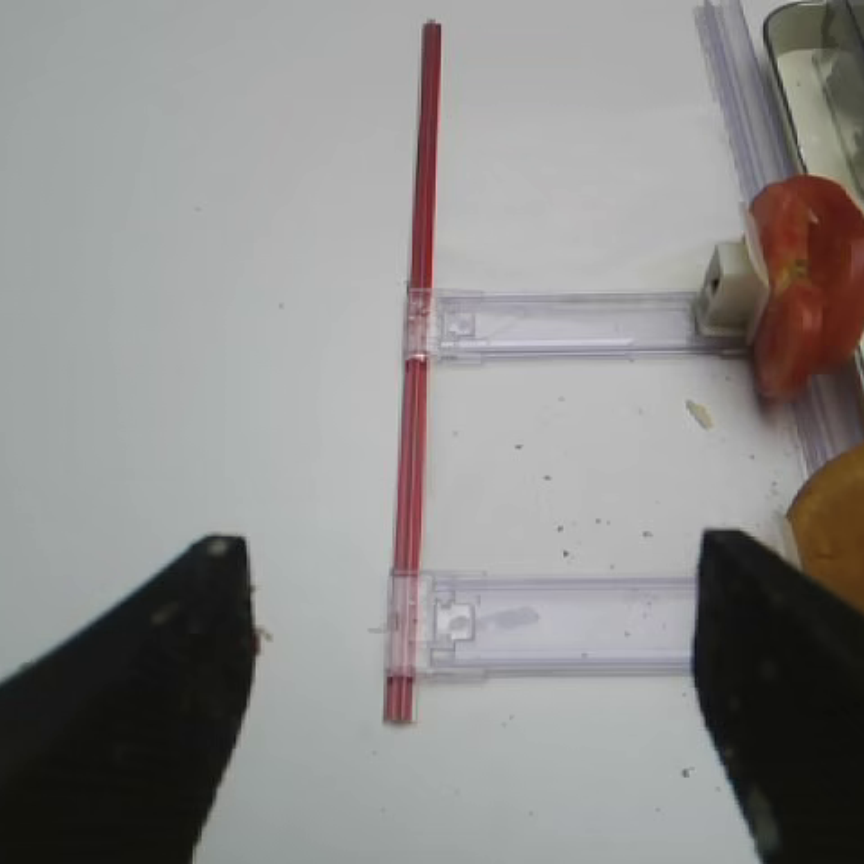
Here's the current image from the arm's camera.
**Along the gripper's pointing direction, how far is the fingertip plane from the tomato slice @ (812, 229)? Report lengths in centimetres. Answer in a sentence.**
For the fingertips to be even with the tomato slice @ (812, 229), the arm must advance 25.3 centimetres.

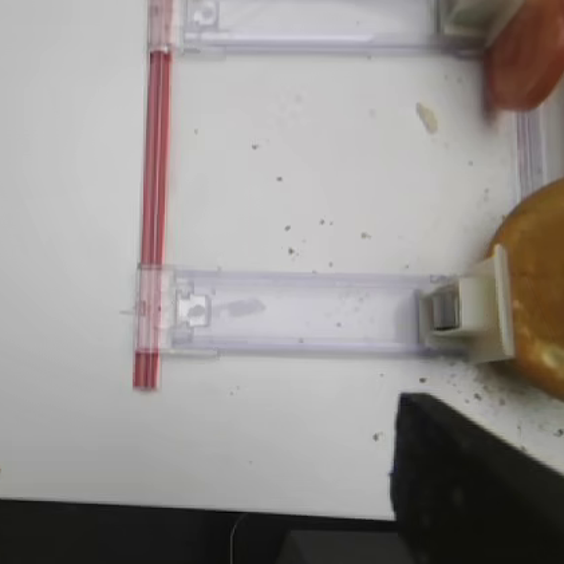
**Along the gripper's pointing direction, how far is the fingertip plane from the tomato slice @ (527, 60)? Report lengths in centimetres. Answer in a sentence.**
For the fingertips to be even with the tomato slice @ (527, 60), the arm must advance 17.1 centimetres.

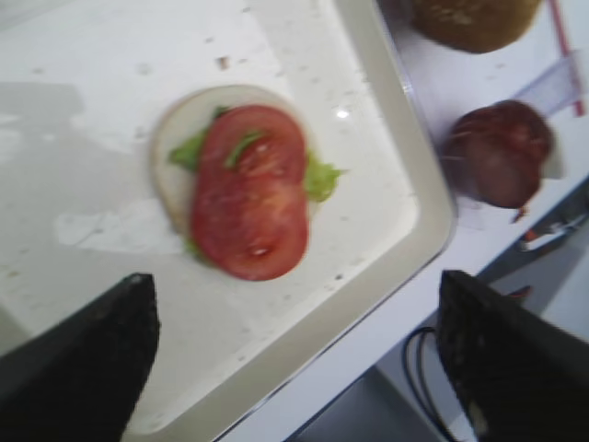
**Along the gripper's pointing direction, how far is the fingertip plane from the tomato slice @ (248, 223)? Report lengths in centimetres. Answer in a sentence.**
For the fingertips to be even with the tomato slice @ (248, 223), the arm must advance 10.3 centimetres.

